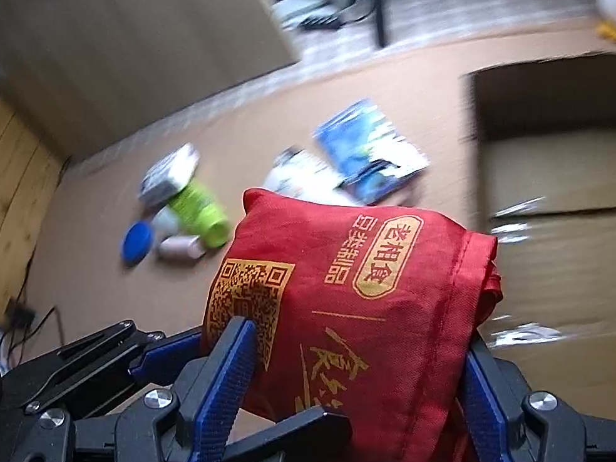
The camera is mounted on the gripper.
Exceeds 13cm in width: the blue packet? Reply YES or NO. NO
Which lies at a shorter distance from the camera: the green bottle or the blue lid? the green bottle
